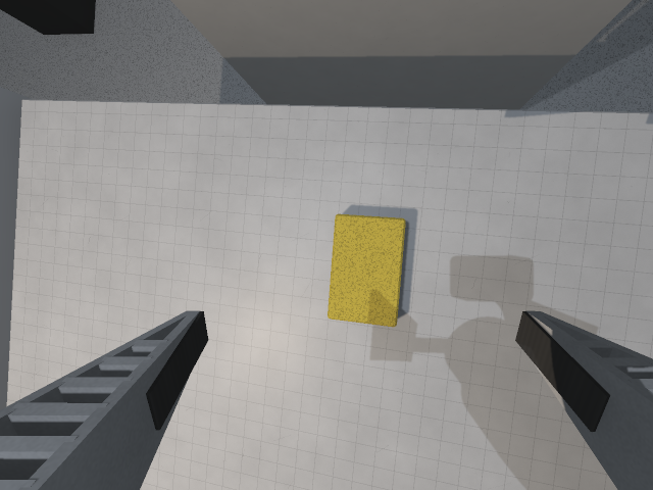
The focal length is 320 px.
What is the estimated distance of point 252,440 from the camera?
39.5 centimetres

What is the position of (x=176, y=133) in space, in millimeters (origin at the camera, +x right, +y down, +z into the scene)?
(-187, -139, 404)

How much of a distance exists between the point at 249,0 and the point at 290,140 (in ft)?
1.727

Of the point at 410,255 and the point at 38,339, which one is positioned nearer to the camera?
the point at 410,255

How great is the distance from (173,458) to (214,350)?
6.12 inches

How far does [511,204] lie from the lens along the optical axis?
334 millimetres

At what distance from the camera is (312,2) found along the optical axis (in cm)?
68.2

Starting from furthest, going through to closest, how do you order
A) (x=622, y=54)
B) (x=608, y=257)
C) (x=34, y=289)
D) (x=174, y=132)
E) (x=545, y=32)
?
(x=622, y=54) → (x=545, y=32) → (x=34, y=289) → (x=174, y=132) → (x=608, y=257)

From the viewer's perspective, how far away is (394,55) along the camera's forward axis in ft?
2.800

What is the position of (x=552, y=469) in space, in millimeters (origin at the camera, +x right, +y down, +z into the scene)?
(232, 230, 333)

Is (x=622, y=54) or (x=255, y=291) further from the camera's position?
(x=622, y=54)

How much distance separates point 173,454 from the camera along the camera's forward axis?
0.416 metres

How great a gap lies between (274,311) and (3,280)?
0.407 metres

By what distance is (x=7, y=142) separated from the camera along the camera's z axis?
1.479 feet

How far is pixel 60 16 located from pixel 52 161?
1501 millimetres

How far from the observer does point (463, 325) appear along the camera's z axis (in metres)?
0.346

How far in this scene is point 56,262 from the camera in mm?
443
